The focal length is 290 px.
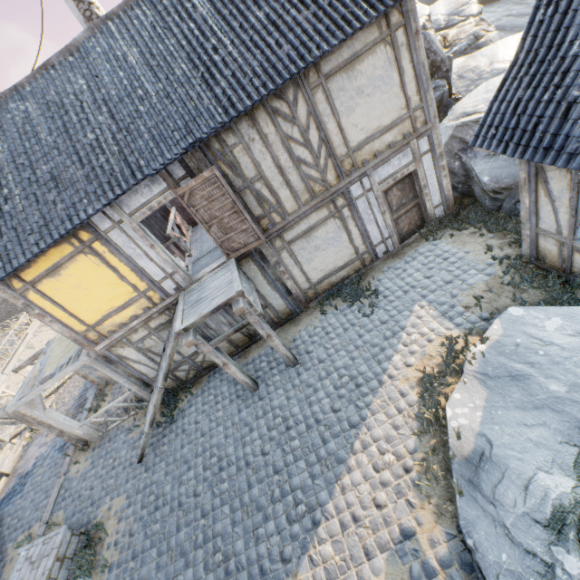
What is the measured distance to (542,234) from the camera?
20.0ft

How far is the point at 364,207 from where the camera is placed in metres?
8.49

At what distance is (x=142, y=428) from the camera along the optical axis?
9781 millimetres

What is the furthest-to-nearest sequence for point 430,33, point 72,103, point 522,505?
1. point 430,33
2. point 72,103
3. point 522,505

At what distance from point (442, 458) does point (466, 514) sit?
0.96 metres

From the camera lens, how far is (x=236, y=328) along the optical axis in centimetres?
713

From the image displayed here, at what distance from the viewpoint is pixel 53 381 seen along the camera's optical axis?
8820 mm

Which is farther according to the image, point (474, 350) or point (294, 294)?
point (294, 294)

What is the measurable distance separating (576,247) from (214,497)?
30.6 ft

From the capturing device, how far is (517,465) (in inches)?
170

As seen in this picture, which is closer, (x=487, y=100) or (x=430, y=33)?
(x=487, y=100)

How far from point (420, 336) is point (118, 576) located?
8.93 metres

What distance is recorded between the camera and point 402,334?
730 centimetres

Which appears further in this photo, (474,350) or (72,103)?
(72,103)

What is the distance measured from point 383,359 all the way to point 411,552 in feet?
11.6

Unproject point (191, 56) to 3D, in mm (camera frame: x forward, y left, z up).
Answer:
(6449, 2187, 5190)

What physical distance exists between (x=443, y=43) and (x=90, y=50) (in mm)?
19880

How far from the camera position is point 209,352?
727 centimetres

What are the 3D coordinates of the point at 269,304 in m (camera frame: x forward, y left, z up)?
(9.27, 0.65, -0.48)

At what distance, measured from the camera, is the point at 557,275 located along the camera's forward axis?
6.33 metres

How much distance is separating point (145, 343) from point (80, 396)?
26.0 feet

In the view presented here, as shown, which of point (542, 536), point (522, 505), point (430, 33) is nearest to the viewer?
point (542, 536)

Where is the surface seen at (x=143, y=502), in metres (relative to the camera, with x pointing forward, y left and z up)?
(7.69, 3.88, -5.63)
